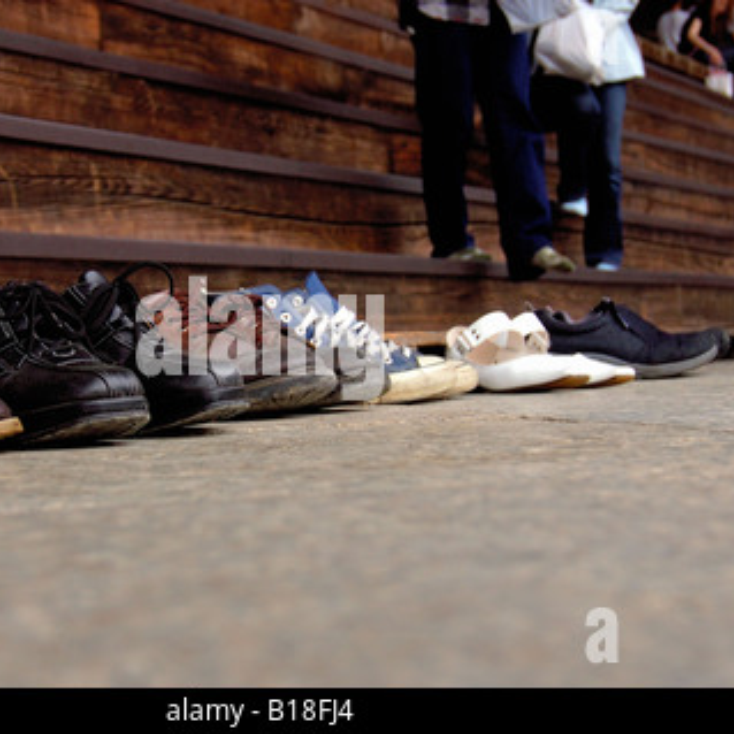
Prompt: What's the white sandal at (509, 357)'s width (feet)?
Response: 0.3

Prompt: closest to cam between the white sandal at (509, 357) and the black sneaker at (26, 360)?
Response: black sneaker

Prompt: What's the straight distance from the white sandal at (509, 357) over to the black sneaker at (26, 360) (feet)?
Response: 2.8

